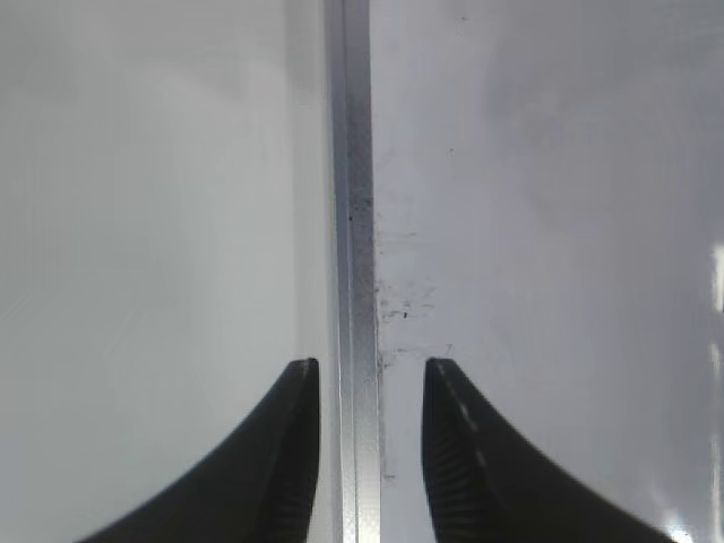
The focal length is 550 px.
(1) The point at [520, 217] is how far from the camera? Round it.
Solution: Approximately 25 centimetres
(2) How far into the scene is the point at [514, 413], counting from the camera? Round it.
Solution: Approximately 25 centimetres
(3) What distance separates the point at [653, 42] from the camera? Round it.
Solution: Approximately 25 centimetres
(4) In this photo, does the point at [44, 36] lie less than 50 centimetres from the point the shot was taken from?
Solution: Yep
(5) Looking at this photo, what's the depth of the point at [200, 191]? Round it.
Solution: Approximately 23 centimetres
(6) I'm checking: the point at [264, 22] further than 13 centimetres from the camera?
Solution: Yep
